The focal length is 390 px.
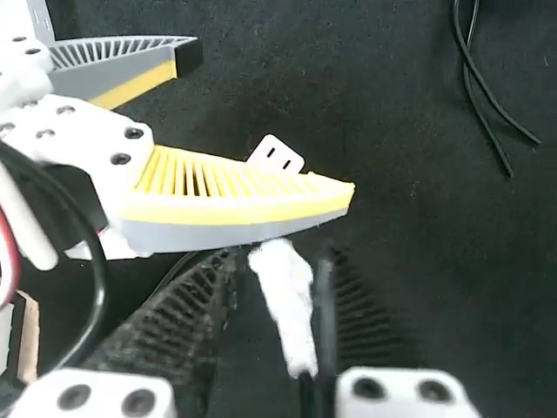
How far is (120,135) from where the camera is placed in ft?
0.365

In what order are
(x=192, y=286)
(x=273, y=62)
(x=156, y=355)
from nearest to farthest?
(x=156, y=355) → (x=192, y=286) → (x=273, y=62)

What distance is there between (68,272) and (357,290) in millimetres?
229

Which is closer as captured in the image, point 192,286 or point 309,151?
point 192,286

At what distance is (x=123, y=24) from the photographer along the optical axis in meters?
0.251

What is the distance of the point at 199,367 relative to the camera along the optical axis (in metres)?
0.089

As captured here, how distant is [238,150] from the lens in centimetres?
26.1

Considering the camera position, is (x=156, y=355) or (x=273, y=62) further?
(x=273, y=62)

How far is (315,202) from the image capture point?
0.393ft

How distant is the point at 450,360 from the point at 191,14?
0.960ft

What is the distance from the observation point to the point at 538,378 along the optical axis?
0.284 meters

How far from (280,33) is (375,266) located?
167 mm

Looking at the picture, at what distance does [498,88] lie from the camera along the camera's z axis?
0.262 meters

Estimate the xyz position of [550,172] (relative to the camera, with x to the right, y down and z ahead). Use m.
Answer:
(0.188, -0.021, 0.269)

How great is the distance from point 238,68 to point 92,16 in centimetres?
9.7

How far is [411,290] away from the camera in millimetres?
275

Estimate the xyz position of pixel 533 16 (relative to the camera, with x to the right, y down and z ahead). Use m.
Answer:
(0.170, -0.122, 0.257)

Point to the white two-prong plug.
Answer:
[287, 314]
